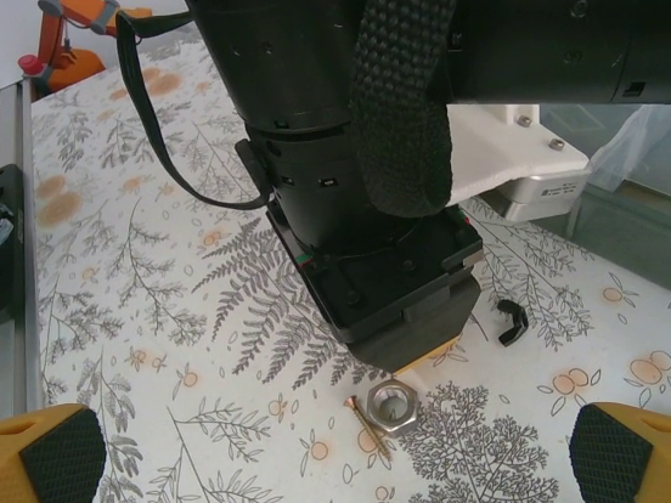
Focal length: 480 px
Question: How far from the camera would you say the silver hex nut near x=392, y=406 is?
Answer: roughly 23.7 cm

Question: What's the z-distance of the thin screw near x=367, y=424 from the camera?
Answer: roughly 23.3 cm

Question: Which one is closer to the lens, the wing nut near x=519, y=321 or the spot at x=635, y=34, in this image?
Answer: the spot at x=635, y=34

